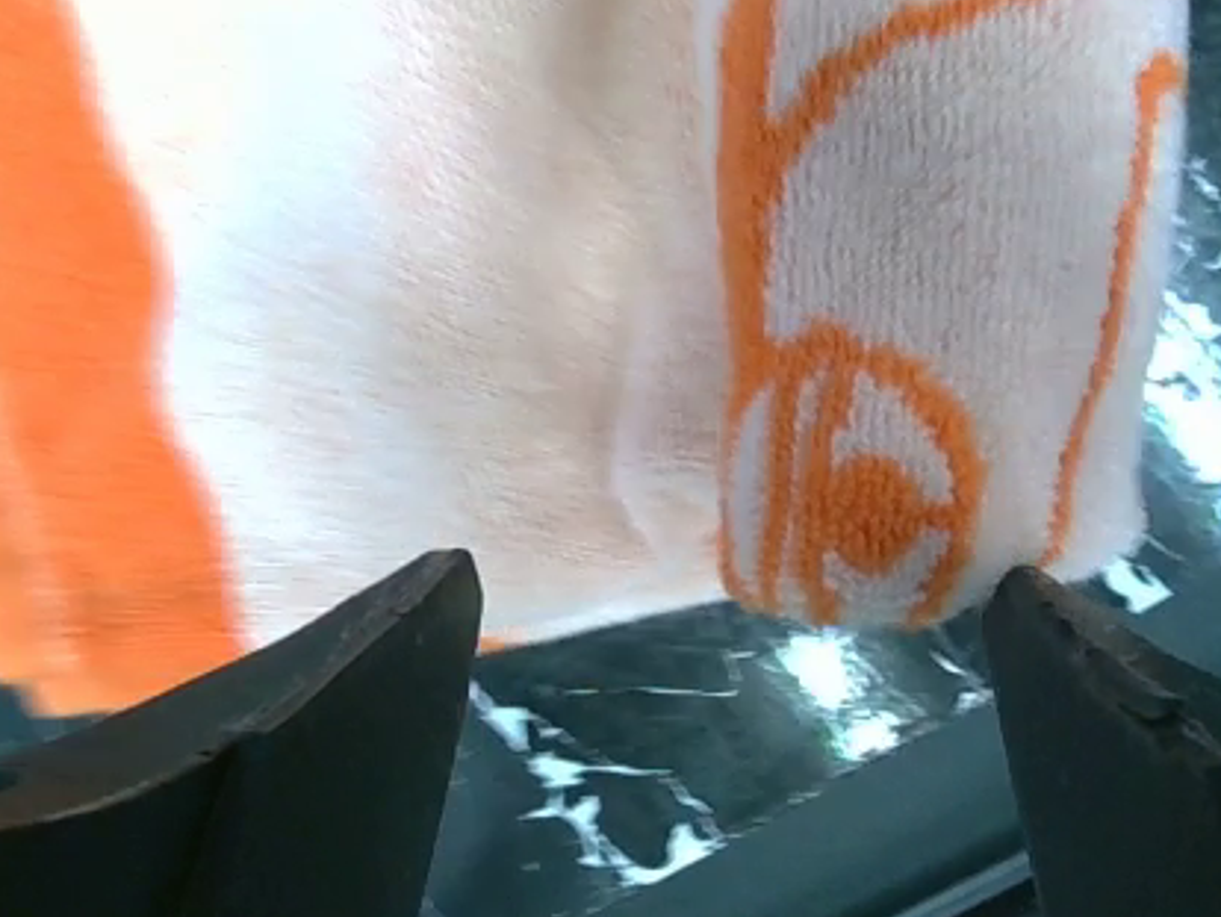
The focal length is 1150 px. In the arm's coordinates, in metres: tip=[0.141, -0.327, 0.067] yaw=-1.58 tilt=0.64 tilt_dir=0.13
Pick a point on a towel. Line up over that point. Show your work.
Towel: pixel (370, 157)
Spot straight below the gripper: (729, 596)
Error right in the picture ≈ -0.064 m
Error up in the picture ≈ 0.055 m
Picture right, in the arm's axes = (cos(yaw), sin(yaw)) = (cos(-1.58), sin(-1.58)) = (-0.009, -1.000)
Picture up, in the arm's axes = (-sin(yaw), cos(yaw)) = (1.000, -0.009)
Move = error right · picture right + error up · picture up = -0.064 · (-0.009, -1.000) + 0.055 · (1.000, -0.009) = (0.056, 0.064) m
New position = tip + move = (0.141, -0.327) + (0.056, 0.064) = (0.197, -0.263) m
Length of the move = √(0.056² + 0.064²) = 0.085 m
Already lined up (within 0.02 m)? 0.085 ≥ 0.02, so no
